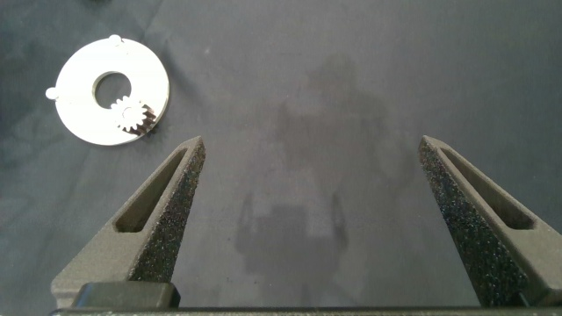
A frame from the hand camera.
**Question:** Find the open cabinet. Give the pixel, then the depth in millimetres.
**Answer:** Not in the image

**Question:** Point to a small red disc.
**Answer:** Not visible

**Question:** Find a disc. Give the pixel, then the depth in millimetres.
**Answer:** column 83, row 100, 348 mm

